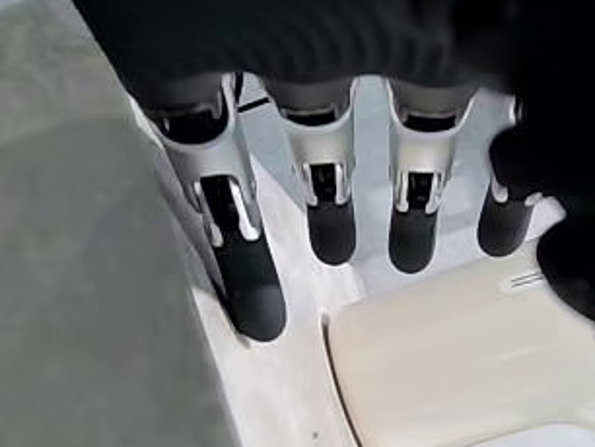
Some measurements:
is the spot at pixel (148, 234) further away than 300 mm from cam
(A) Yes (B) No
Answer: (B)
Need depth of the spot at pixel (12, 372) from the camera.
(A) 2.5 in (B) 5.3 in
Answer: (B)
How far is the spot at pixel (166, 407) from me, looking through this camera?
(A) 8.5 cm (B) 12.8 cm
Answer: (B)
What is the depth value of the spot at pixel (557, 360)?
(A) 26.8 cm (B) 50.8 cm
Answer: (A)
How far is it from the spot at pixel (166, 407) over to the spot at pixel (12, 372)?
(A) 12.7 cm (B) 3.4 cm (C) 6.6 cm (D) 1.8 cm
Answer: (B)
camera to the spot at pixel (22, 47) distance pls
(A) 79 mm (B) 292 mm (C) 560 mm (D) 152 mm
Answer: (D)
